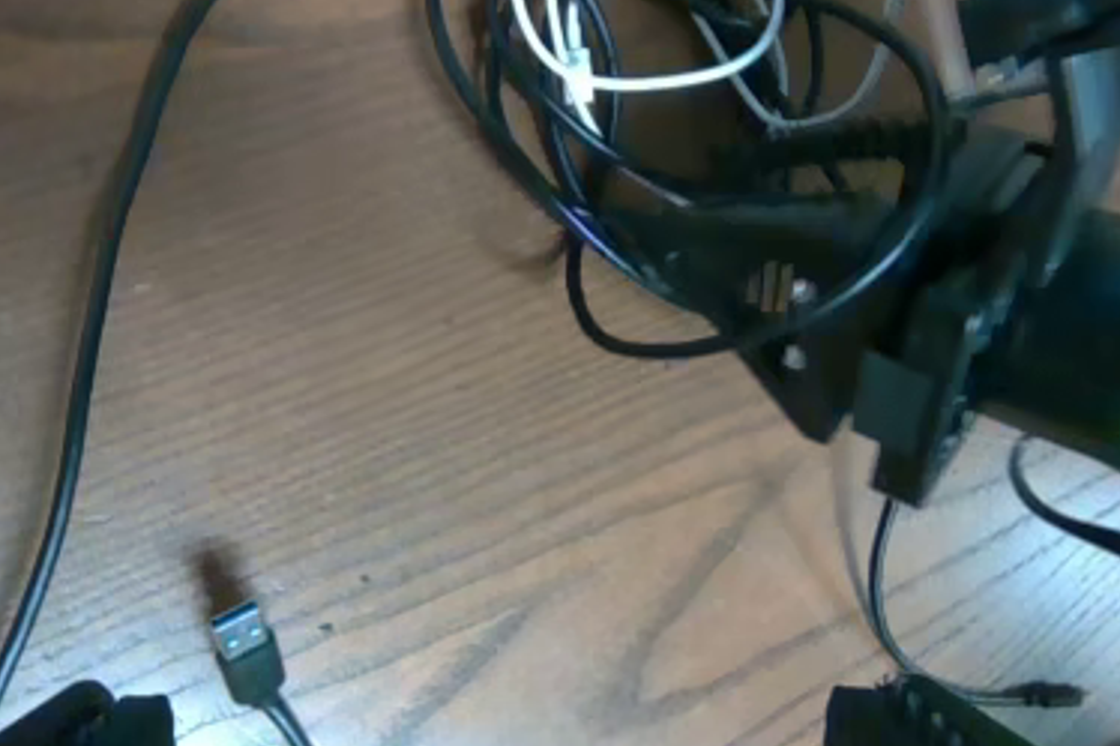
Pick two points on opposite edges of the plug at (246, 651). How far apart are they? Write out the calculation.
Actual size ≈ 2.8 cm
Endpoints: (233, 610), (265, 706)
Apparent size = sqrt((265 - 233)^2 + (706 - 610)^2) = 101 px
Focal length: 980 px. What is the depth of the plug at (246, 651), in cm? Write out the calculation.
Depth = focal length * actual size / apparent size = 980 * 2.8 / 101 = 27.2 cm
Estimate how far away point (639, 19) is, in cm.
33.2
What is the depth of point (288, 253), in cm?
27.4
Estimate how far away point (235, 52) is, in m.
0.27
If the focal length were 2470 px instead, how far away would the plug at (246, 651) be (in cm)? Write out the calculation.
Depth = focal length * actual size / apparent size = 2470 * 2.8 / 101 = 68.5 cm
